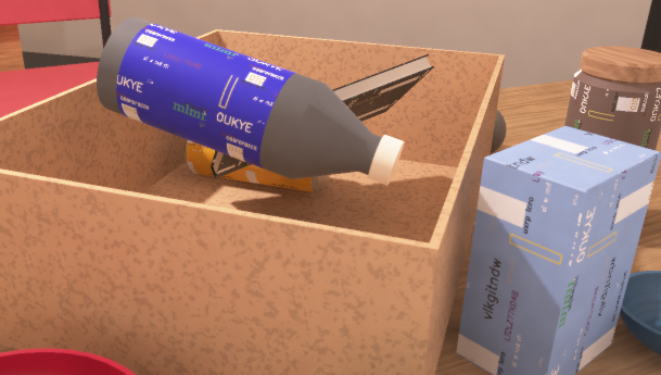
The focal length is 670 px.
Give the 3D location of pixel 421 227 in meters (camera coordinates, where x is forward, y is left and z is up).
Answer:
(0.570, -0.077, -0.034)

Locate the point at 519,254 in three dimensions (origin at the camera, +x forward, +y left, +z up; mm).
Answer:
(366, -102, -36)

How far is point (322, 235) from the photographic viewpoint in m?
0.31

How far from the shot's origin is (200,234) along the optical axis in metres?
0.33

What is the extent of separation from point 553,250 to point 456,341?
0.11 metres

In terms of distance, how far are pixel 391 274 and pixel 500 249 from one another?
0.10 meters

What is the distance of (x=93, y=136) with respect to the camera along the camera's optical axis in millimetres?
531

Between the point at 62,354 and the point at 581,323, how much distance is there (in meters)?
0.28

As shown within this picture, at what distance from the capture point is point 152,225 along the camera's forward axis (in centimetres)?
33.6

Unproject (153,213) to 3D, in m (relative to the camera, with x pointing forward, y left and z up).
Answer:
(0.333, 0.089, -0.013)

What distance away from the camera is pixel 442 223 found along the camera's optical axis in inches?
12.50

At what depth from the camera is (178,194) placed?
2.015ft

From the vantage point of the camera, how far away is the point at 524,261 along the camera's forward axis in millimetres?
364

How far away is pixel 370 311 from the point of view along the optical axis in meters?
0.32

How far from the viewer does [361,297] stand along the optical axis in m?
0.32
